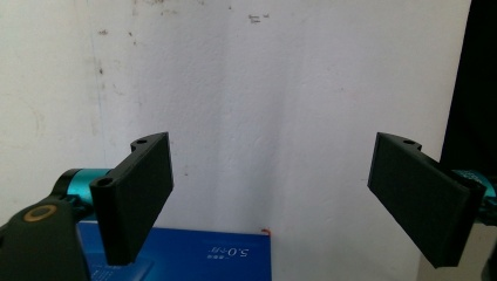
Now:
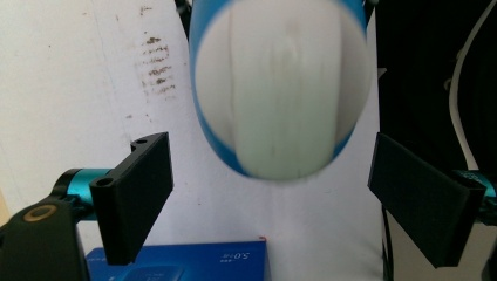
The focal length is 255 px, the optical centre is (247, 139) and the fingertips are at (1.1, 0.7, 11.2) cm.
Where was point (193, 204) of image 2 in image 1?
[180, 175]
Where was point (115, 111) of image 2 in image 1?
[82, 21]
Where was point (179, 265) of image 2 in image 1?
[150, 257]
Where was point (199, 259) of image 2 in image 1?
[179, 251]
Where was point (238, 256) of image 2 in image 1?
[233, 253]
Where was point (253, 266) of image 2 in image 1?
[252, 266]
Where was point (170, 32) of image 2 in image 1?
out of view
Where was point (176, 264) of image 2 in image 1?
[146, 255]
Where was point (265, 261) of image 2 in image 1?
[268, 262]
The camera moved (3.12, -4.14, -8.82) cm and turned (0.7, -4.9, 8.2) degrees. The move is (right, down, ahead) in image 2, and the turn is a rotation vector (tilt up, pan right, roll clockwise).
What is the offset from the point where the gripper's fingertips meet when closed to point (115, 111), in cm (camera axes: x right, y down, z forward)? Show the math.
Match in image 1: (82, 21)
Lens distortion: small
With the camera's turn undone = (82, 21) rotated by (-0.7, 4.9, -8.2) degrees = (98, 52)
Shift in y = 52 − 111 = -59 px
Pixels from centre = 52 − 139 = -87 px
Depth = (focal length × move down − pixels from centre × move ahead) ÷ shift = (255 × (-4.14) − (-87) × (-8.82)) ÷ (-59) = (-1055.7 − 767.34) ÷ (-59) = -1823.04 ÷ (-59) = 30.9 cm
Right of the camera ≈ -16.1 cm
Down from the camera ≈ -3.4 cm
From the fingertips = (right, down, depth) − fingertips = (-16.1, -3.4, 30.9) − (1.1, 0.7, 11.2) = (-17.2, -4.1, 19.7) cm
Between the fingers? no
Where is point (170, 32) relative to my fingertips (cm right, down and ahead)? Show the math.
Match in image 1: out of view, so can't triangulate
Depth by eye ≈ 28.0 cm
Right of the camera ≈ -8.5 cm
Down from the camera ≈ -12.0 cm
From the fingertips = (right, down, depth) − fingertips = (-8.5, -12.0, 28.0) − (1.1, 0.7, 11.2) = (-9.6, -12.7, 16.8) cm
Between the fingers? no
